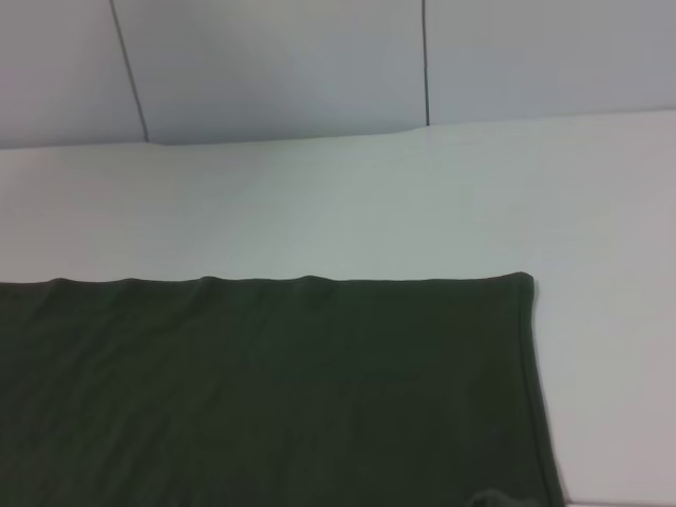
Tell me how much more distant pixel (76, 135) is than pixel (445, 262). Pixel (76, 135) sits 388 mm further back.
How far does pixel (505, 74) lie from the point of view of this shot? Looks like 756 mm.
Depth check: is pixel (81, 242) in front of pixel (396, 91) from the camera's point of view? yes
